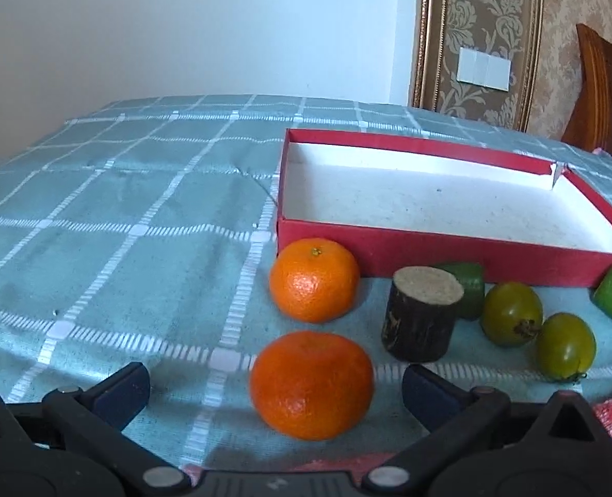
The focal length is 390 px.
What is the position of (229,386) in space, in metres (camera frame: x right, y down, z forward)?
(-0.032, 0.059, 0.153)

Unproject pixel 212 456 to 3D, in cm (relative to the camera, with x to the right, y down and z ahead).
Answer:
(-3.3, 7.6, 12.3)

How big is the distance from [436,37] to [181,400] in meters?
0.92

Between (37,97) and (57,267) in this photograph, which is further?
(37,97)

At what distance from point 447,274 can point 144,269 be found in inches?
6.70

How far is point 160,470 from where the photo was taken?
0.191 feet

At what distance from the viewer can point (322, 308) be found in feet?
0.58

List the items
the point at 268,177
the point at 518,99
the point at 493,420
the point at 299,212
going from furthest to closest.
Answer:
the point at 518,99 > the point at 268,177 > the point at 299,212 > the point at 493,420

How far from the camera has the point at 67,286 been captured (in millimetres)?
197

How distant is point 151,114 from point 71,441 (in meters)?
0.56

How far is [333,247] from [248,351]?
0.211ft

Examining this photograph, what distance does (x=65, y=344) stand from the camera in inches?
6.26

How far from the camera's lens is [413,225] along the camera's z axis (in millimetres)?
280

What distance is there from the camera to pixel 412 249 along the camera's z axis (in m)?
0.21

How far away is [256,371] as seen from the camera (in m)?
0.13

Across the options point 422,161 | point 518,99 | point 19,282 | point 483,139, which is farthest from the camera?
point 518,99

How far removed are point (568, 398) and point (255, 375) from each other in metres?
0.10

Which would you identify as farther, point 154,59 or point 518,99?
point 518,99

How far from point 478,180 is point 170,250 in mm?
310

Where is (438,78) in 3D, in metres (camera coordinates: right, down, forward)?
(0.326, -0.415, 0.835)

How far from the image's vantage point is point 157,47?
2.455ft

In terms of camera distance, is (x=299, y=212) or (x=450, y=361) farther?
(x=299, y=212)

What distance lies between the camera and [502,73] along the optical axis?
85.8 centimetres
